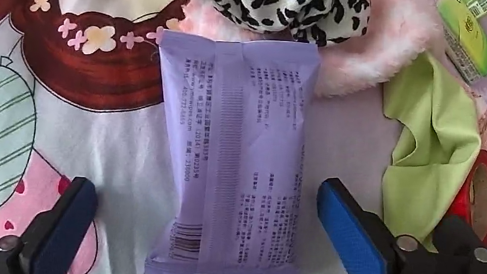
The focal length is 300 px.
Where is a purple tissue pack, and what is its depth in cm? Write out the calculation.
Position in the image: (236, 101)
Opposite edges: (171, 156), (303, 167)
Size in the image = sqrt((303 - 171)^2 + (167 - 156)^2) = 132 px
Physical size: about 4.6 cm
Distance from the camera = focal length * physical size / size in the image = 300 * 4.6 / 132 = 10.5 cm
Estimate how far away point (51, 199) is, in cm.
11.2
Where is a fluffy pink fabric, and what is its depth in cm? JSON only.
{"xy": [403, 27], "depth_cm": 11.2}
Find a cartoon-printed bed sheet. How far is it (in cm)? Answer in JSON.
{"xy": [4, 72], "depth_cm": 12.5}
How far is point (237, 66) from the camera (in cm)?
10.9
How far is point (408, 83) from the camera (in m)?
0.127
